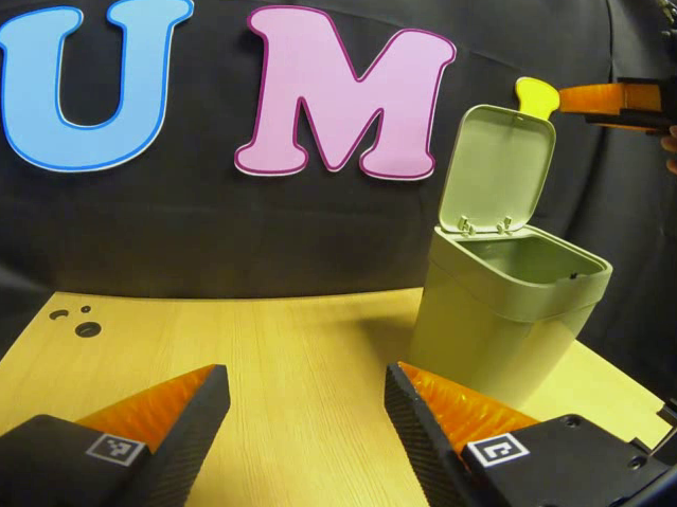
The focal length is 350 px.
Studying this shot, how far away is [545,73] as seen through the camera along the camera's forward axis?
54.9 cm

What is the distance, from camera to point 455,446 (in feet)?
0.27

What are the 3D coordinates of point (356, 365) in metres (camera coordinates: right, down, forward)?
(0.033, 0.215, 0.545)

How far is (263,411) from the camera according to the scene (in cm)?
42.3

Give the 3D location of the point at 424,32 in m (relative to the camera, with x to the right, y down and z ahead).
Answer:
(0.157, -0.409, 0.439)

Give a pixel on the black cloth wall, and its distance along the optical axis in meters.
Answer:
[217, 233], 0.542 meters

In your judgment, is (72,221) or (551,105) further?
(551,105)

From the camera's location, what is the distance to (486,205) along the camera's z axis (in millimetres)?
456

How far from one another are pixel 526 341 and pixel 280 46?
53.5cm

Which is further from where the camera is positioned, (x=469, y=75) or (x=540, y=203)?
(x=540, y=203)

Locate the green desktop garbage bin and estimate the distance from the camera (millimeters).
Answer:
[503,311], 317 millimeters

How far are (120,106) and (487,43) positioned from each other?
645mm

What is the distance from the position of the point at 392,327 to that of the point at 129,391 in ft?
1.60

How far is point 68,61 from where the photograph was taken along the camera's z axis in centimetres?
28.5

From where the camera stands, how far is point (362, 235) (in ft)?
2.09

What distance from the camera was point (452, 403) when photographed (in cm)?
11.2

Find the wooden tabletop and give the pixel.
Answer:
[281, 358]

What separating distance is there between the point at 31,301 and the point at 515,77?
1.14 metres

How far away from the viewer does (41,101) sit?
0.29m
